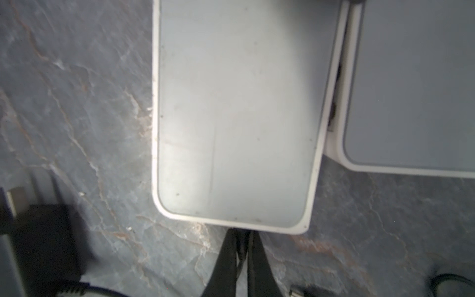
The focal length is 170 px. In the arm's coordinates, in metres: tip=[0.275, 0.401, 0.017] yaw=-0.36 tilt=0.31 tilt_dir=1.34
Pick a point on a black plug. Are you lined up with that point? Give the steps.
Black plug: pixel (240, 250)
Going straight down, the gripper lands at: (238, 232)
Offset right in the image ≈ 0.002 m
Offset up in the image ≈ 0.008 m, after correcting for the viewing angle (in raw pixels, the point is below the landing spot)
Image right, in the arm's axes = (cos(yaw), sin(yaw)) = (cos(-0.36), sin(-0.36)) = (0.936, -0.352)
Image up, in the arm's axes = (-sin(yaw), cos(yaw)) = (0.352, 0.936)
Move = offset right * image right + offset up * image up = 0.002 * (0.936, -0.352) + 0.008 * (0.352, 0.936) = (0.005, 0.007) m
Target = tip + move = (0.275, 0.401) + (0.005, 0.007) = (0.280, 0.408) m
Length of the move = sqrt(0.005^2 + 0.007^2) = 0.009 m
Lined up (within 0.02 m)? 0.009 < 0.02, so yes
